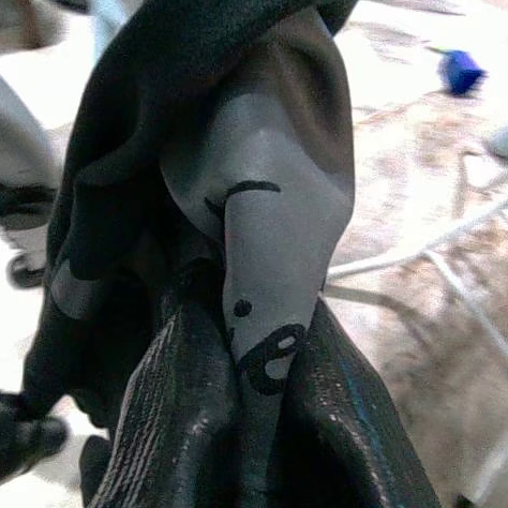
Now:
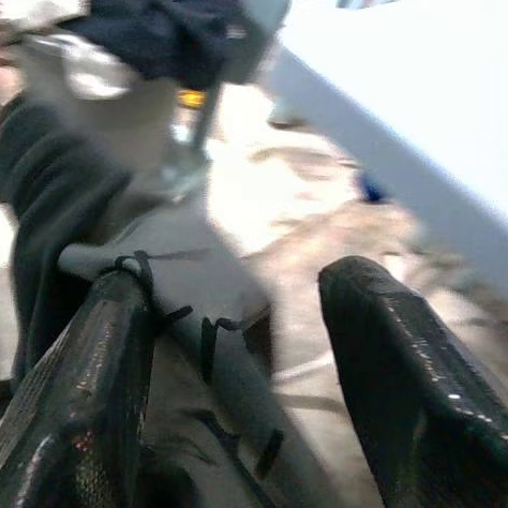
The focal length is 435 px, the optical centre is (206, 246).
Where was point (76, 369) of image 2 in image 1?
on the gripper
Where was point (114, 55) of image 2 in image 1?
out of view
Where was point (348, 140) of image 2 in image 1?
out of view
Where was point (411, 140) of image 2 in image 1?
out of view
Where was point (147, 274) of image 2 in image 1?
on the gripper
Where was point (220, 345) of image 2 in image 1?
moved
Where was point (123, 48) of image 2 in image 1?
out of view
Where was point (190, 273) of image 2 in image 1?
moved
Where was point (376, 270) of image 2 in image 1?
on the gripper
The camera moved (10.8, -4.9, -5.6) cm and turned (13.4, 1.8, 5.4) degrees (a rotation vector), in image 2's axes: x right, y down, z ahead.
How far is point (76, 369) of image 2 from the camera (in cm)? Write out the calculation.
Same point in image 1: it moves with the camera, so can't triangulate
Estimated depth ≈ 6.2 cm
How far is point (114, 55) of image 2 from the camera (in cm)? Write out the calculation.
Same point in image 1: out of view, so can't triangulate
Estimated depth ≈ 53.6 cm
